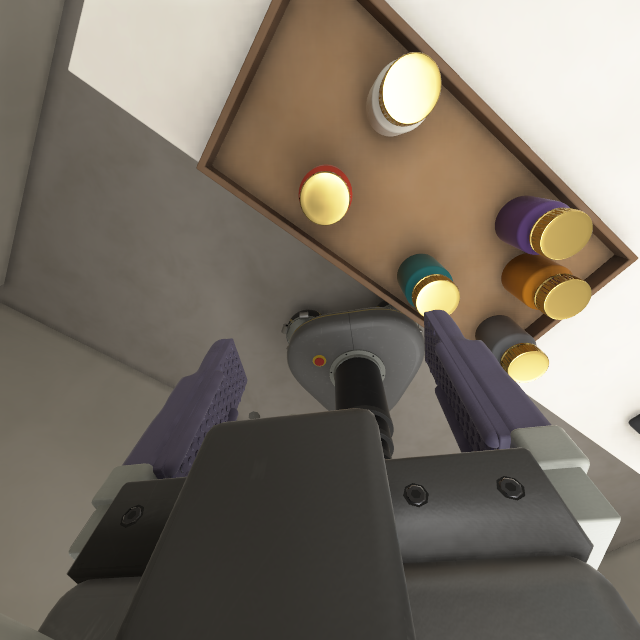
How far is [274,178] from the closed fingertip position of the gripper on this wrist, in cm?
27.8

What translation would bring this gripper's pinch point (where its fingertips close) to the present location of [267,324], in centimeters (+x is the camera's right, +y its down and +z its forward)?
(-22.9, 0.5, 115.2)

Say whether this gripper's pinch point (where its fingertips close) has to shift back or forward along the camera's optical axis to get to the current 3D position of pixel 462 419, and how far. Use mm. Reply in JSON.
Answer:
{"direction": "back", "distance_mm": 49}

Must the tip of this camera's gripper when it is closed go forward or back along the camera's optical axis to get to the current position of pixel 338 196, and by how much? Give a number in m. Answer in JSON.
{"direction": "forward", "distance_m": 0.128}

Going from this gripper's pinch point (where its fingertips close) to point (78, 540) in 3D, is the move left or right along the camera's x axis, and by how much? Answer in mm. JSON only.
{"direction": "left", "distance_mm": 64}

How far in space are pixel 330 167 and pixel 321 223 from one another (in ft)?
0.19

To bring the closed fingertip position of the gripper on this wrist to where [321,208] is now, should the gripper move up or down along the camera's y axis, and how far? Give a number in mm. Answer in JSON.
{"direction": "up", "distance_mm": 120}

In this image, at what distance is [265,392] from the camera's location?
1.49 meters

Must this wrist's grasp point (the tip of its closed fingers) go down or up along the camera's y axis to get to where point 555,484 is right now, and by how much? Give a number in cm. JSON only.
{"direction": "down", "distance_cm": 2.2}

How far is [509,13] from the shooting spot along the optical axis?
0.958 feet

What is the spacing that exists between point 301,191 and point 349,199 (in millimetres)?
45

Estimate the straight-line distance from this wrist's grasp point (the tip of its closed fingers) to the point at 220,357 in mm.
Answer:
53

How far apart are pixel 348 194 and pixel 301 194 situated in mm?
44

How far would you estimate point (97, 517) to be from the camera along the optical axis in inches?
3.14

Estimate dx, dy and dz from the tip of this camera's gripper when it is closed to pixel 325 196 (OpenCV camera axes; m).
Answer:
(0.000, -0.129, 0.128)

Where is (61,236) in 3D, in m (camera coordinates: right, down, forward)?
(-0.976, -0.315, 1.160)

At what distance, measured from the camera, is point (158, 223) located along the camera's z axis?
1.12m

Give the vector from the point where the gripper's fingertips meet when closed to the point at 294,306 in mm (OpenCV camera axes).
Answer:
(-110, -70, 1108)

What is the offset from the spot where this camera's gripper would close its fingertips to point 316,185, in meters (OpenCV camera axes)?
(-0.008, -0.138, 0.124)

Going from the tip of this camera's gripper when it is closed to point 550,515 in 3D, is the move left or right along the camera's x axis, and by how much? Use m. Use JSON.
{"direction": "right", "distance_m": 0.035}
